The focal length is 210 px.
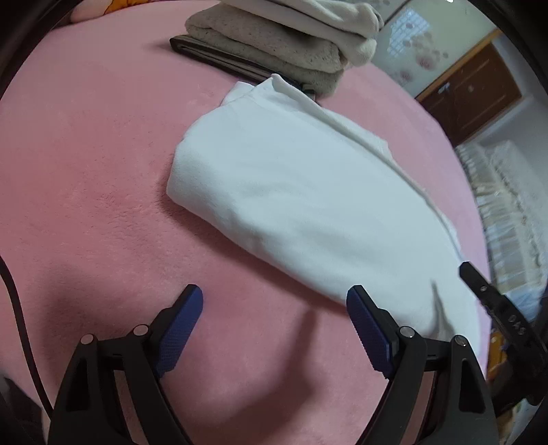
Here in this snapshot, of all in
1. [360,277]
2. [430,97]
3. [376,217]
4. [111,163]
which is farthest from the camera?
[430,97]

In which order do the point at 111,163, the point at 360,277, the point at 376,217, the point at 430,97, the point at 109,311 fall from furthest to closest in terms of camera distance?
the point at 430,97, the point at 376,217, the point at 360,277, the point at 111,163, the point at 109,311

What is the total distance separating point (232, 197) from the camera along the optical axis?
0.382 ft

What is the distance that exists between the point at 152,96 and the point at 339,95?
0.987 feet

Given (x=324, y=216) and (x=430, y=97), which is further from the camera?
(x=430, y=97)

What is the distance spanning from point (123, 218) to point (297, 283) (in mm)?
114

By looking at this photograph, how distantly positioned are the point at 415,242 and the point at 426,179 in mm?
230

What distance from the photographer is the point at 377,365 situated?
6.5 centimetres

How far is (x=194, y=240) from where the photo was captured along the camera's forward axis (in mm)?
115

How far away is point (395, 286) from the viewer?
152 mm

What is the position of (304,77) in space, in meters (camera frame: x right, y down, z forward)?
(0.040, -0.196, 0.213)

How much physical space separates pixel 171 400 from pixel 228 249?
0.096 metres

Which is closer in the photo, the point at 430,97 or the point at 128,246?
the point at 128,246

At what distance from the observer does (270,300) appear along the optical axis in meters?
0.120

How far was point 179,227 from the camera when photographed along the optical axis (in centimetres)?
11.3

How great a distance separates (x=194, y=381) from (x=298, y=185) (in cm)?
13.9

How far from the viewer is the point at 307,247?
5.06 inches

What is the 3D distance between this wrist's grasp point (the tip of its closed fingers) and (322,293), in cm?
3.3

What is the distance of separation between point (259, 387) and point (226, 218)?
100 mm

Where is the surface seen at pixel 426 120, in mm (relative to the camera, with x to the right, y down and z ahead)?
(798, -579, 762)

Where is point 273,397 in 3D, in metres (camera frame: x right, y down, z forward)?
(0.000, 0.098, 0.097)

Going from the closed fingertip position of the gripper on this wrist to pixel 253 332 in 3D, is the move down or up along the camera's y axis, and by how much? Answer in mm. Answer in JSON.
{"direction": "down", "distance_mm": 21}

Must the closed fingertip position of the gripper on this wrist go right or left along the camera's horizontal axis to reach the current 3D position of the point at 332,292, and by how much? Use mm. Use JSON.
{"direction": "right", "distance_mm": 39}

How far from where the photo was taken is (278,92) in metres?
0.183

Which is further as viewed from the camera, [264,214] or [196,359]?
[264,214]

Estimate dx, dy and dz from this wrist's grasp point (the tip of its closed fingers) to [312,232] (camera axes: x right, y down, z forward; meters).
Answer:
(0.026, -0.034, 0.002)

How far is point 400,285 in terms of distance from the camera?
6.12 inches
